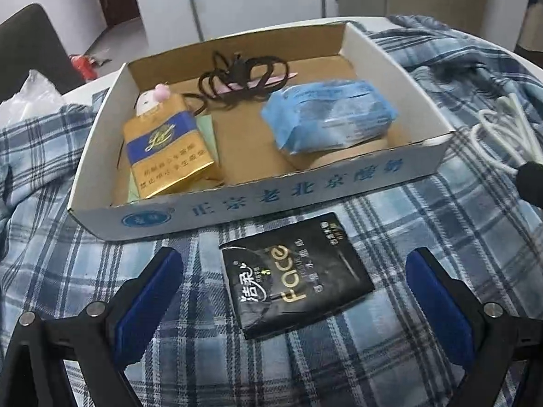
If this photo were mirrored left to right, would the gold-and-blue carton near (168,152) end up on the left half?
No.
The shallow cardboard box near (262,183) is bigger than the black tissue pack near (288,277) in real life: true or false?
True.
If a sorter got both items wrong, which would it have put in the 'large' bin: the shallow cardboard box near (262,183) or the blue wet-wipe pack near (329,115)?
The blue wet-wipe pack.
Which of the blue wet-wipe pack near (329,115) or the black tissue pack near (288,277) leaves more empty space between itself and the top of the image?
The black tissue pack.
